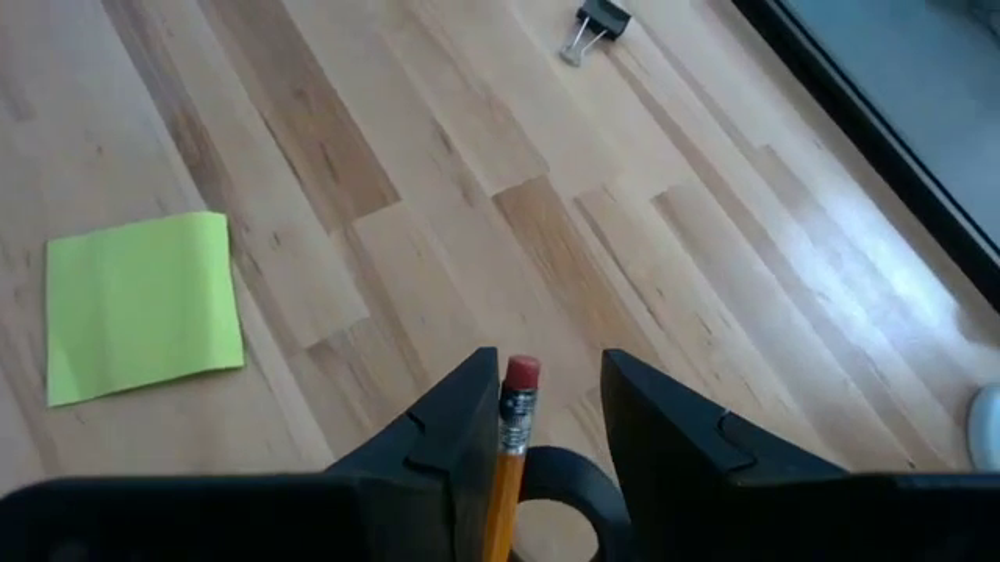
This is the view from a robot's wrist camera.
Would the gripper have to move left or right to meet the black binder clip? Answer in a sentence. In the photo, the black binder clip is found to the right of the gripper.
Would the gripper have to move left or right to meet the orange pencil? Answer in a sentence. In the photo, the orange pencil is found to the left of the gripper.
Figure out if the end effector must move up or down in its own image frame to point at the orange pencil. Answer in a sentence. To be aimed dead at the orange pencil, I should move in my camera view down.
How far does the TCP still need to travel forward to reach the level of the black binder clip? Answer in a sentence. Ignoring sideways offset, the black binder clip is ahead of the fingertips along the gripper's pointing direction by 29.8 cm.
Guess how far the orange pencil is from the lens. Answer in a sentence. Looking through the camera, the orange pencil is about 9.9 cm away.
